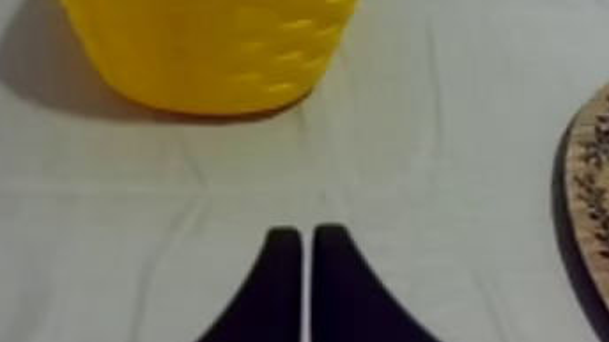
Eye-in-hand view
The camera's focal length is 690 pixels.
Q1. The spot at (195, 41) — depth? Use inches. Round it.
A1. 14 inches.

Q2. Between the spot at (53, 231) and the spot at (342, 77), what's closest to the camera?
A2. The spot at (53, 231).

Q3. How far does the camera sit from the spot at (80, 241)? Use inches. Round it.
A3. 13 inches.

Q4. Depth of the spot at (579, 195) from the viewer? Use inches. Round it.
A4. 15 inches.

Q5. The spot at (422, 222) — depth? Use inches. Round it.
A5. 15 inches.

